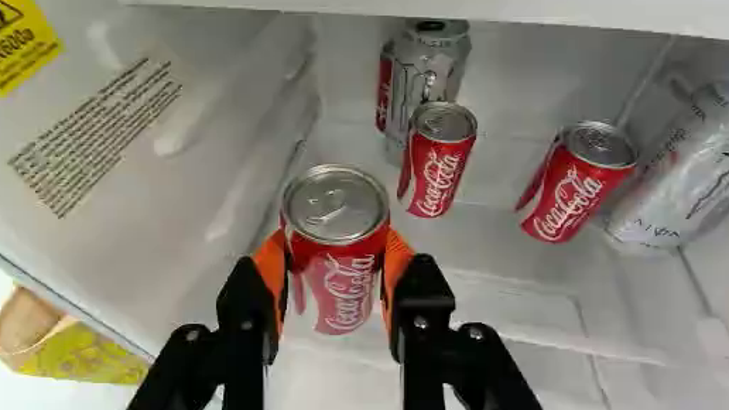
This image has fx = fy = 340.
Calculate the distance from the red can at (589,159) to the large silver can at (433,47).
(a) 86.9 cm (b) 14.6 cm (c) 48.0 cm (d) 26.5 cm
b

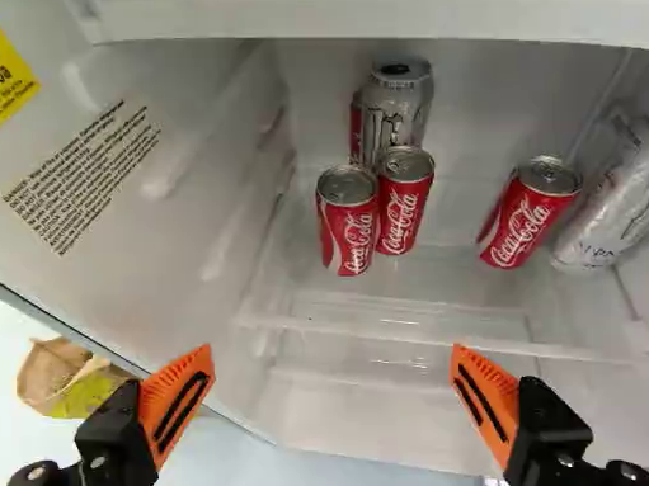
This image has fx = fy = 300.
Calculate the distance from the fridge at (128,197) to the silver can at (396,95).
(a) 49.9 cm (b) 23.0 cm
b

